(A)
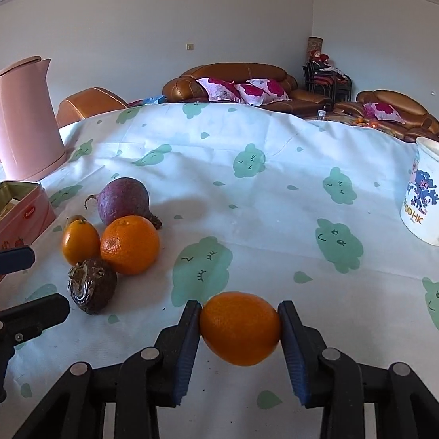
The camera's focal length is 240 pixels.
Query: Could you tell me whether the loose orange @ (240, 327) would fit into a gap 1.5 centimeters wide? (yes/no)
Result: no
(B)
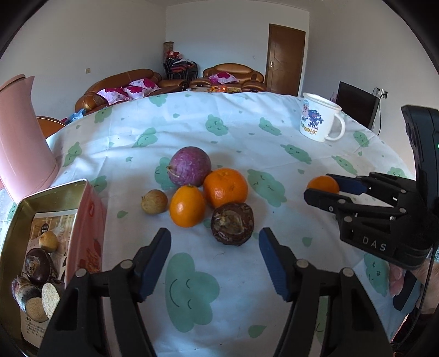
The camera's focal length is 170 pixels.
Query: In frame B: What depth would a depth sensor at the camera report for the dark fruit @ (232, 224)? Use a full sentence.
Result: The camera is separated from the dark fruit @ (232, 224) by 13.8 centimeters.
